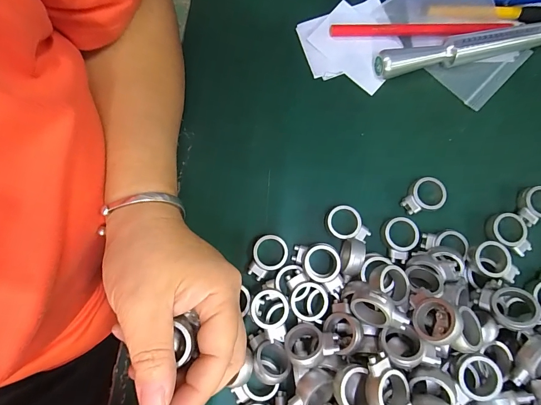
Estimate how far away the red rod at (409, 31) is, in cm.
26.8
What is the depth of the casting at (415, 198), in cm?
24.6
